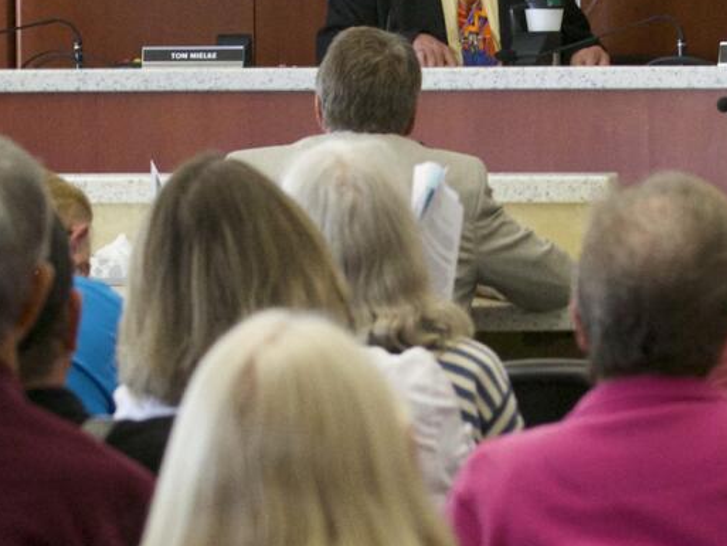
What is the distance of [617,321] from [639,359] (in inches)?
2.2

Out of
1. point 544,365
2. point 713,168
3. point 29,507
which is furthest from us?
point 713,168

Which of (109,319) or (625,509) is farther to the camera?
(109,319)

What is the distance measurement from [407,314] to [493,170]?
18.7 ft

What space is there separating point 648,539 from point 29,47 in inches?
510

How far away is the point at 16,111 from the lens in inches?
460

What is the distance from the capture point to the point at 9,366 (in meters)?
4.59

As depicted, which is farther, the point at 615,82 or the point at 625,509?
the point at 615,82

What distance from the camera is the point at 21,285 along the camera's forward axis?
4650 mm

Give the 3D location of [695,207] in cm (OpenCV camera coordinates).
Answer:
(35, -7, 485)

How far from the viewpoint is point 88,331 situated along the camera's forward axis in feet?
21.3

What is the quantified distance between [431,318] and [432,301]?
0.20 feet

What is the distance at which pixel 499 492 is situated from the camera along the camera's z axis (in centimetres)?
435

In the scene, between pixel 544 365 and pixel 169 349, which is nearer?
pixel 169 349

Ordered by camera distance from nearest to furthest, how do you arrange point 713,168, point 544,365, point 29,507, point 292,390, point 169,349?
point 292,390, point 29,507, point 169,349, point 544,365, point 713,168

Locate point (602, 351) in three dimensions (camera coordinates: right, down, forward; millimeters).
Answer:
(242, 79, 4668)

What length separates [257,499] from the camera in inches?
124

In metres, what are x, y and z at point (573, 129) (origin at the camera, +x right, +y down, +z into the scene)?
(0.51, -0.35, 11.33)

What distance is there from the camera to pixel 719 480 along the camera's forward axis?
14.3 feet

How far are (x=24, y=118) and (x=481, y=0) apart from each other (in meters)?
2.17

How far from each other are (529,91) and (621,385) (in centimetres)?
679

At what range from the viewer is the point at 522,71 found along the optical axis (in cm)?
1120

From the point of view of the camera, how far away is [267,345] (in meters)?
3.24
